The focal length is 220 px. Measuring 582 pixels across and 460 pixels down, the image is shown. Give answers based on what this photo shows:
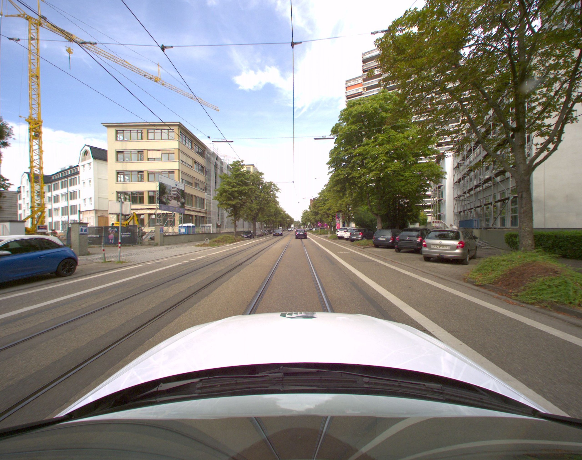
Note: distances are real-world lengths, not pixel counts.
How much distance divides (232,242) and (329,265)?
20.5 meters

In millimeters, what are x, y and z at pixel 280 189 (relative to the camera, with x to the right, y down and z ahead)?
(-1977, -8129, 44475)

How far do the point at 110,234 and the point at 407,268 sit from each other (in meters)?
25.0

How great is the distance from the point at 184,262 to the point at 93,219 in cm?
5485

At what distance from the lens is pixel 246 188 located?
30442 mm

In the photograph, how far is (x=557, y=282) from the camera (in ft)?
13.6

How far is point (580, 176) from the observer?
39.2 feet

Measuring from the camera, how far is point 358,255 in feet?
40.2

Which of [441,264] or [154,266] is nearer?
[441,264]

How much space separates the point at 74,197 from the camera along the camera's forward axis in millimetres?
63144

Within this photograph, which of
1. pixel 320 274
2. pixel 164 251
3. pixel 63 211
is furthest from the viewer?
pixel 63 211

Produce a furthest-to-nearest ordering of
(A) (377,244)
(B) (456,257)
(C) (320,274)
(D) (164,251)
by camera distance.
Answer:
(D) (164,251)
(A) (377,244)
(B) (456,257)
(C) (320,274)

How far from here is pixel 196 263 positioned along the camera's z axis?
33.3ft

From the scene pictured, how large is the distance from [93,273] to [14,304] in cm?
409

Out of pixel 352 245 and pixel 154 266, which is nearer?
pixel 154 266

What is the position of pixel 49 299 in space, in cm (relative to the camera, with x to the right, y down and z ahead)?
(-553, 158, 519)

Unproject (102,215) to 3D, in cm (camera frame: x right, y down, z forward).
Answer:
(-4214, -324, 5041)

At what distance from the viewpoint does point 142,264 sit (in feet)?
35.6

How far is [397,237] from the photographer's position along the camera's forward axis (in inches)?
528

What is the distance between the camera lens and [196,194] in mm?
48405

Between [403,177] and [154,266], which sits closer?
[154,266]

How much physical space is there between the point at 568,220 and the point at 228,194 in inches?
1158

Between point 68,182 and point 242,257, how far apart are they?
82911 millimetres
